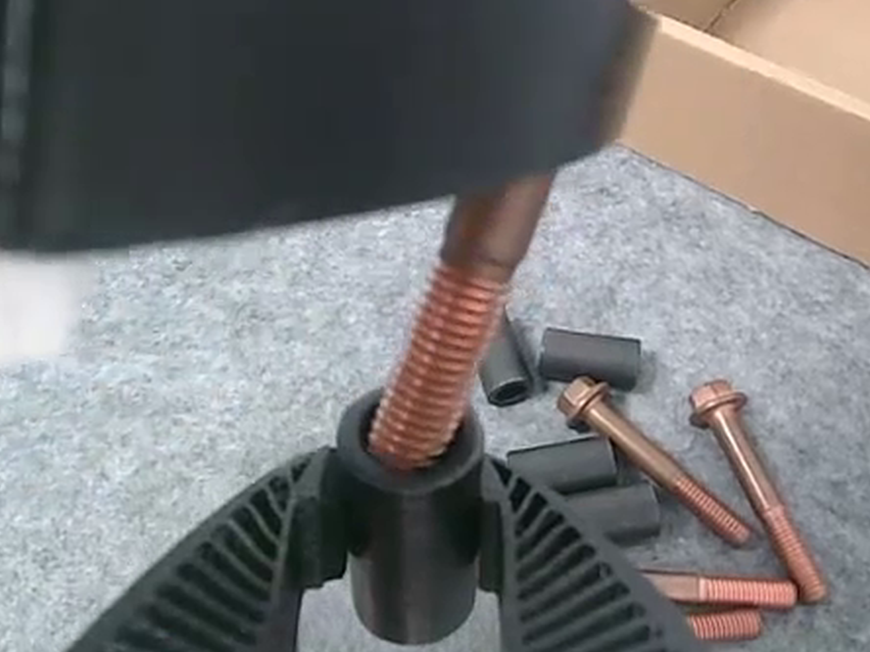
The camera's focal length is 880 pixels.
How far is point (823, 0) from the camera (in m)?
0.408
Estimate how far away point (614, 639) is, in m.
0.092
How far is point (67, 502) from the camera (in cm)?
31.1
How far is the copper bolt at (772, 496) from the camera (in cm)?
26.6
